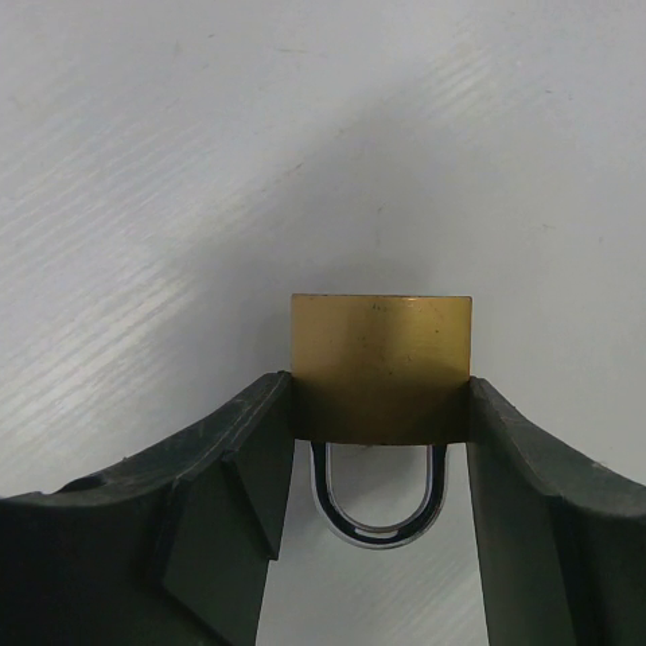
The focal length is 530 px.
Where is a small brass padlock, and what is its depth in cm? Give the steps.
Pixel: (381, 362)
Endpoints: (378, 548), (382, 296)
Span in the image = sqrt((382 - 378)^2 + (548 - 296)^2) = 252 px
Real span ≈ 7.1 cm
Depth = focal length * real span / span in the image = 530 * 7.1 / 252 = 14.9 cm
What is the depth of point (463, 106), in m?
0.17
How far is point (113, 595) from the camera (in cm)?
6.1
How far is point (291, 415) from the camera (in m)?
0.14
